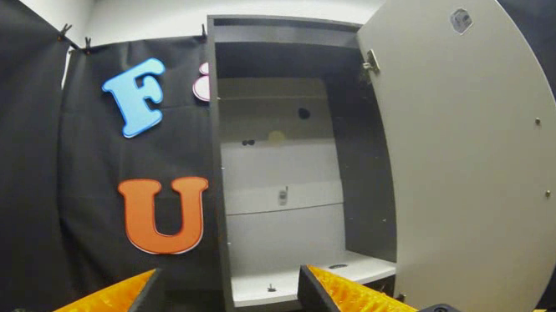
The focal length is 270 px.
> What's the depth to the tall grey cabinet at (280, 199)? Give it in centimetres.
68.2
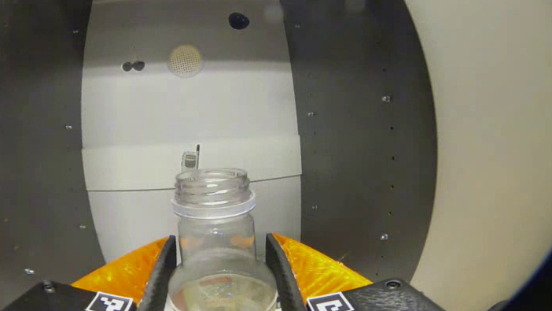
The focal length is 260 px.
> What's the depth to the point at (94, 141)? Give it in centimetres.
29.0
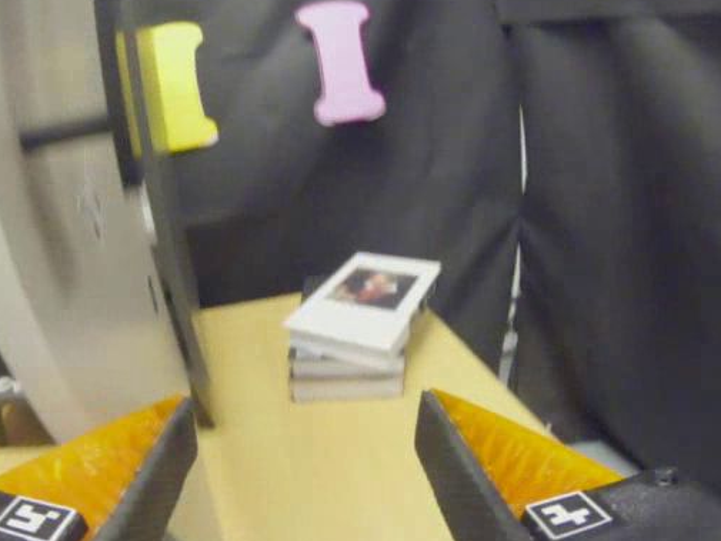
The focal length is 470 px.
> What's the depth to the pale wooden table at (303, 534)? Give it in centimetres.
44.8
